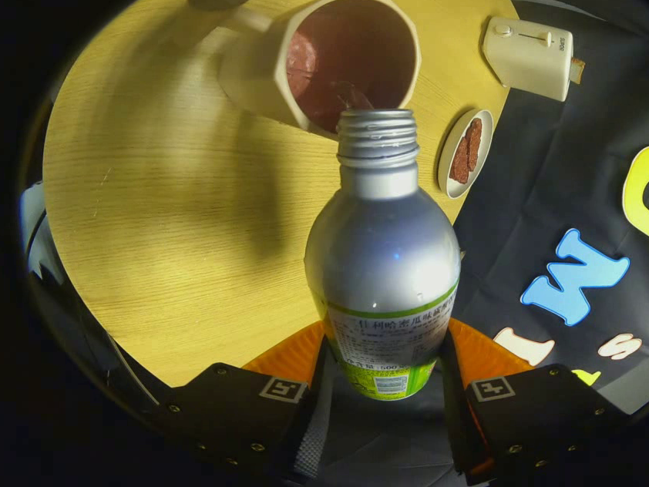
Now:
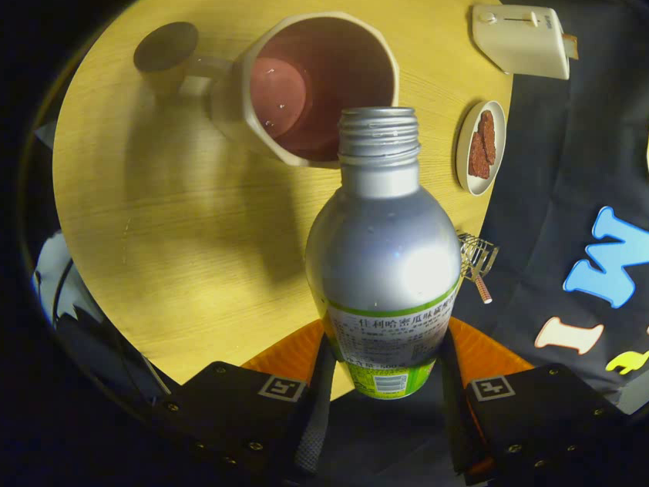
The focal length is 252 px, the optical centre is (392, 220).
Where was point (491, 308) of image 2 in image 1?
hidden
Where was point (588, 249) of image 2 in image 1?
[549, 266]
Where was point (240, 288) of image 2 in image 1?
[210, 258]
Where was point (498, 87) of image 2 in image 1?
[493, 98]
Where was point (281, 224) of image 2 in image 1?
[262, 196]
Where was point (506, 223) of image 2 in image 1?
[474, 229]
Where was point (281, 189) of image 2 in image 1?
[269, 160]
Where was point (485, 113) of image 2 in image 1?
[475, 121]
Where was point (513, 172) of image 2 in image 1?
[489, 182]
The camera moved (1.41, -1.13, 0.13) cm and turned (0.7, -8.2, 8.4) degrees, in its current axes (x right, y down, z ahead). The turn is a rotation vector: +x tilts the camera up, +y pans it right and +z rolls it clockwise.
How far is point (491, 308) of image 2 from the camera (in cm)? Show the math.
Match in image 1: hidden, so can't triangulate
Estimated depth ~ 76.6 cm
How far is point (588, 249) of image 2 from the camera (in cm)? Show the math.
Match in image 1: (549, 266)
Lens distortion: too large to triangulate
Estimated depth ~ 54.8 cm
